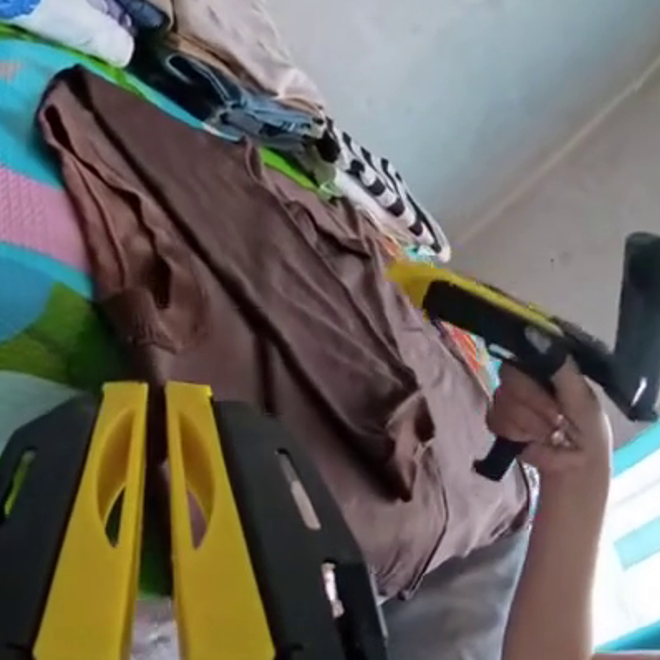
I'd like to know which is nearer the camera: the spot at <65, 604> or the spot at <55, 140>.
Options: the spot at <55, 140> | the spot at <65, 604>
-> the spot at <65, 604>
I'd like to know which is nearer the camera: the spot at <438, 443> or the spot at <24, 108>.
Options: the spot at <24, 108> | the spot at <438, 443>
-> the spot at <24, 108>
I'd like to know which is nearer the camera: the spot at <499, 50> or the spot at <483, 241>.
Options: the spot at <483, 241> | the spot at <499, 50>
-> the spot at <499, 50>
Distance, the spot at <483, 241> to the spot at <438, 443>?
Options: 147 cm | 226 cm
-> 226 cm
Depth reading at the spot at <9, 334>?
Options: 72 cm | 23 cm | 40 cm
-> 23 cm
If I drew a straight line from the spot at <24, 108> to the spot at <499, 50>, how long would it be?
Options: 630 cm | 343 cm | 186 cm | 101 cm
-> 186 cm
